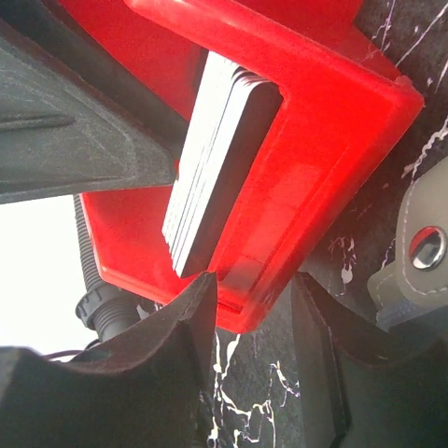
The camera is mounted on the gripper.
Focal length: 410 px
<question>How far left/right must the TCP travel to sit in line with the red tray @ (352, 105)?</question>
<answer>right 2.4 cm</answer>
